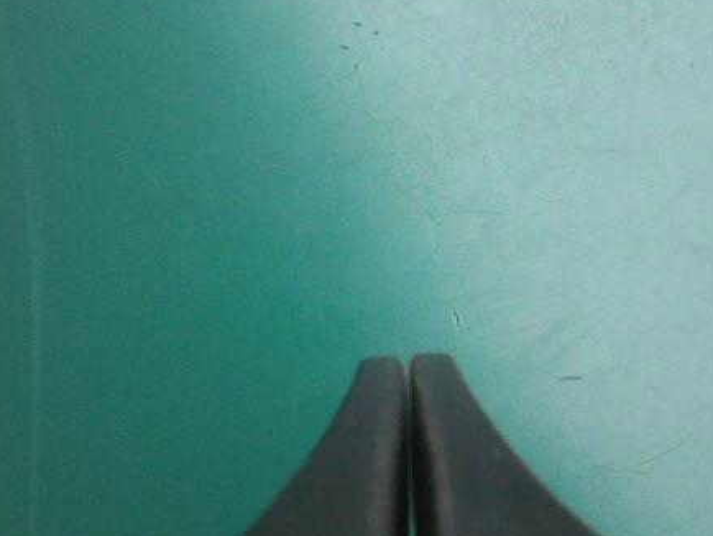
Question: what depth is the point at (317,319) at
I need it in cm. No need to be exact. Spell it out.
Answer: thirty-five centimetres

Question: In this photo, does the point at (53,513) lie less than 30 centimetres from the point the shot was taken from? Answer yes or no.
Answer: no

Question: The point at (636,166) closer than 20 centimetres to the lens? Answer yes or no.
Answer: no

